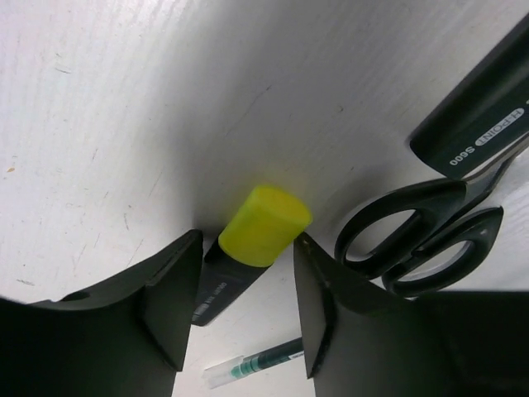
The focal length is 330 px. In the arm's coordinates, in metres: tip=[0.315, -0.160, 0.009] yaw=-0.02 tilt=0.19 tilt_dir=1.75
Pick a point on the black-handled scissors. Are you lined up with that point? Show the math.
Black-handled scissors: pixel (440, 202)
Where the gripper would land: (246, 238)
Gap right in the picture ≈ 0.075 m
Gap up in the picture ≈ 0.030 m
Picture right, in the arm's axes = (cos(yaw), sin(yaw)) = (cos(-0.02), sin(-0.02)) = (1.000, -0.020)
Picture up, in the arm's axes = (-sin(yaw), cos(yaw)) = (0.020, 1.000)
Move = gap right × picture right + gap up × picture up = 0.075 × (1.000, -0.020) + 0.030 × (0.020, 1.000) = (0.076, 0.028) m
New position = tip + move = (0.315, -0.160) + (0.076, 0.028) = (0.391, -0.132) m
Length of the move = √(0.076² + 0.028²) = 0.081 m
Lined up (within 0.02 m)? 0.081 ≥ 0.02, so no
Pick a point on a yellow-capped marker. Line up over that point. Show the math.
Yellow-capped marker: pixel (273, 217)
Where the gripper would land: (246, 238)
Gap right in the picture ≈ 0.012 m
Gap up in the picture ≈ 0.028 m
Picture right, in the arm's axes = (cos(yaw), sin(yaw)) = (cos(-0.02), sin(-0.02)) = (1.000, -0.020)
Picture up, in the arm's axes = (-sin(yaw), cos(yaw)) = (0.020, 1.000)
Move = gap right × picture right + gap up × picture up = 0.012 × (1.000, -0.020) + 0.028 × (0.020, 1.000) = (0.013, 0.028) m
New position = tip + move = (0.315, -0.160) + (0.013, 0.028) = (0.328, -0.132) m
Length of the move = √(0.013² + 0.028²) = 0.031 m
Lined up to begin with (within 0.02 m)? 0.031 ≥ 0.02, so no
